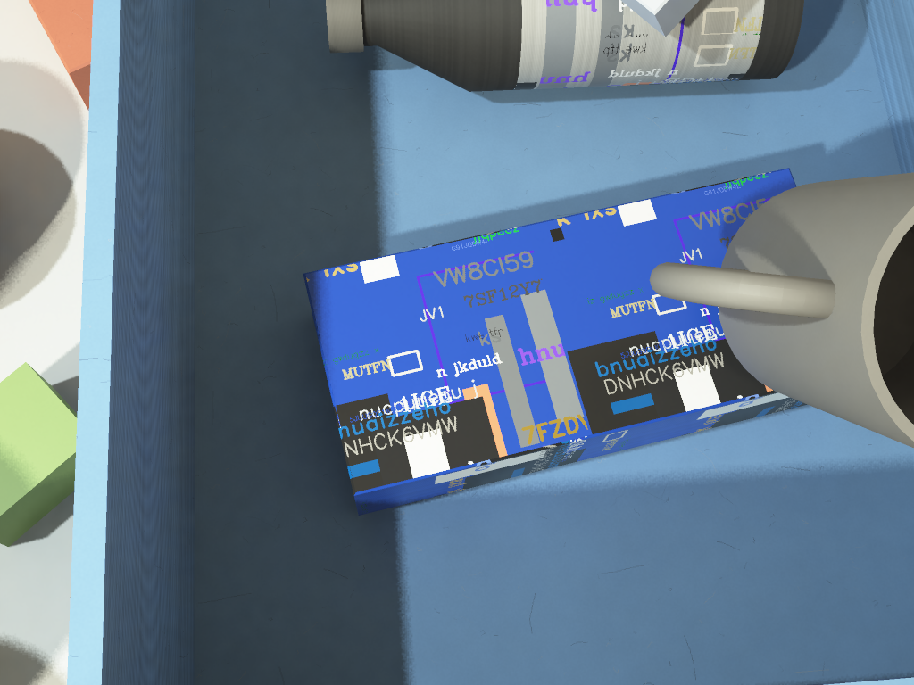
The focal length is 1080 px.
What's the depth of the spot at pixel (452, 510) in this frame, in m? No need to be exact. 0.39
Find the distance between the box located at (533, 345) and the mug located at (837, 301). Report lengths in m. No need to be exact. 0.12
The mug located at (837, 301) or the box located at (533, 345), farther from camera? box
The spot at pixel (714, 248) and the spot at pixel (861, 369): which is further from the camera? spot at pixel (714, 248)
